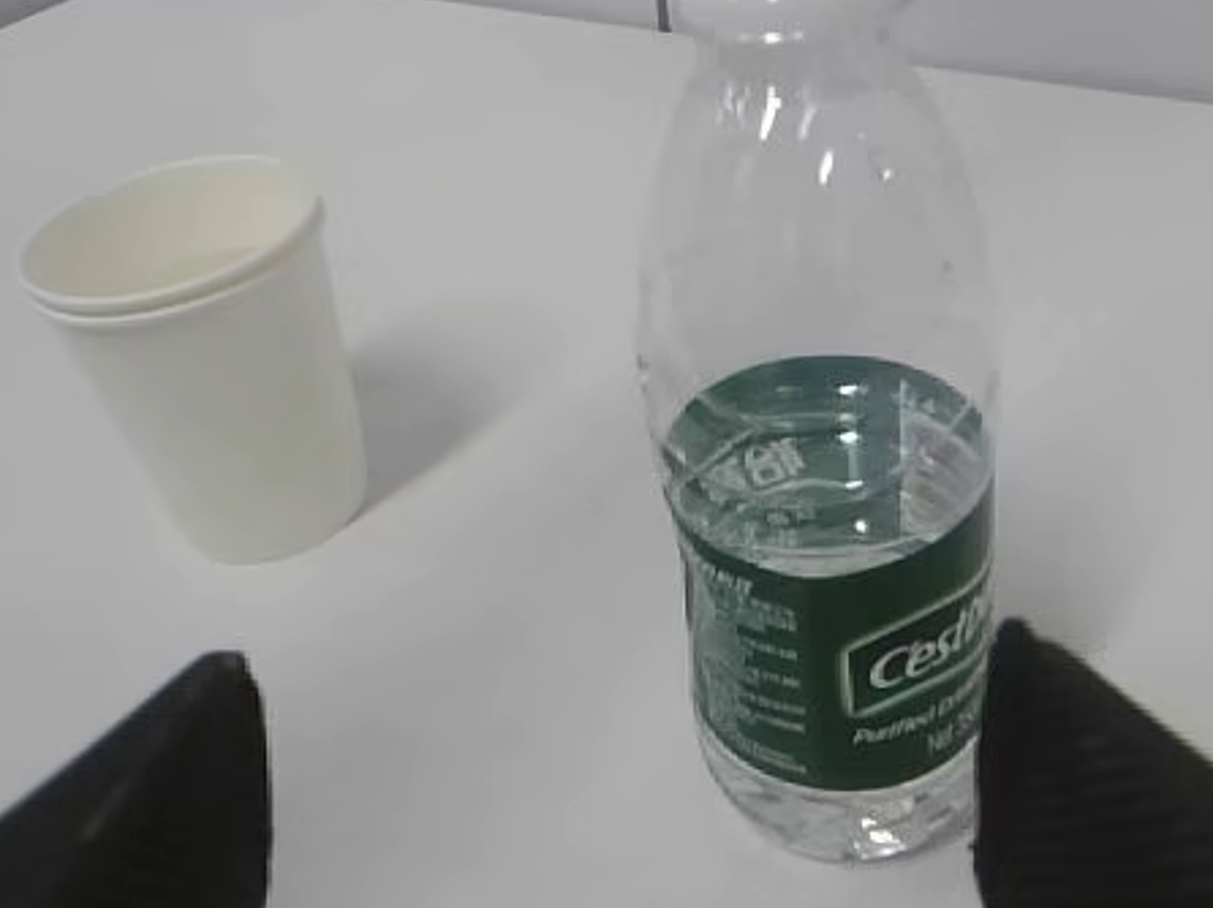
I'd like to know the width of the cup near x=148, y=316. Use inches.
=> 2.4 in
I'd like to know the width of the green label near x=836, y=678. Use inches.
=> 2.0 in
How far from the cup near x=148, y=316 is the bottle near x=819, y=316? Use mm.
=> 171 mm
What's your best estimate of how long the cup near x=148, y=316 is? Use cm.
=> 10.5 cm
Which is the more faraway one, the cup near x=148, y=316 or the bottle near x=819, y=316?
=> the cup
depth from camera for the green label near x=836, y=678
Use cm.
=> 22.1 cm
